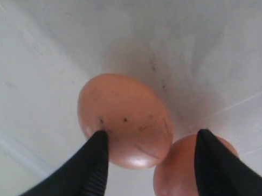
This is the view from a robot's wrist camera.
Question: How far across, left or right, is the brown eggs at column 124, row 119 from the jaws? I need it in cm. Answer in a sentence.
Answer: The TCP must translate sideways to align with the brown eggs at column 124, row 119, by 1.2 centimetres to the left.

